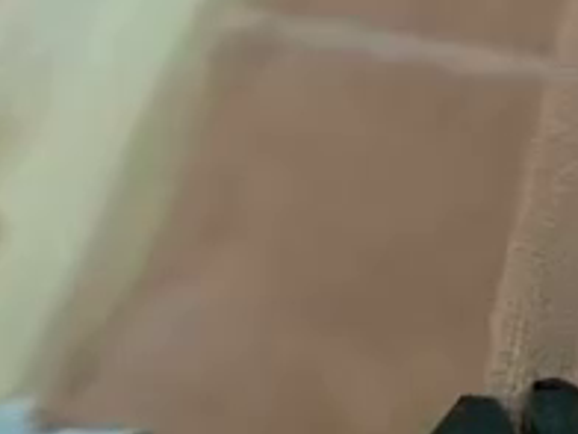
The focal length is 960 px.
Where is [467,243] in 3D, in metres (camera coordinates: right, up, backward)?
(0.053, -0.008, -0.277)

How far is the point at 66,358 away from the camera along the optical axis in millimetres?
297

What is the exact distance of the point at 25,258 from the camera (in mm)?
314

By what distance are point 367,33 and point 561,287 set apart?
104 millimetres

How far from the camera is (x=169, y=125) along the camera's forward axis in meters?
0.317

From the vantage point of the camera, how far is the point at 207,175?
1.006 ft

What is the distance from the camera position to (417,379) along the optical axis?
266 mm

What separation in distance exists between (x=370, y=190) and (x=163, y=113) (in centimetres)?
7.5

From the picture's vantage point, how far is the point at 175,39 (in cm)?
32.9

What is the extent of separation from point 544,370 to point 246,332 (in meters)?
0.088

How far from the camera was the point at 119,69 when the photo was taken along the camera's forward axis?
0.331 m

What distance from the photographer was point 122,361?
11.49 inches

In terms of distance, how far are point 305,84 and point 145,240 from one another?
0.231ft

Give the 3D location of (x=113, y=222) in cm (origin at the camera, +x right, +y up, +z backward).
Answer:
(-5.4, -0.2, -31.0)

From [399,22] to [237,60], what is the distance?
5.4 centimetres

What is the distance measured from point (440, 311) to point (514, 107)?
67mm

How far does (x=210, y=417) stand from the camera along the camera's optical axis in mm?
278

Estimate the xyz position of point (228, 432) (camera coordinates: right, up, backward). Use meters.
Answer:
(-0.017, -0.062, -0.276)
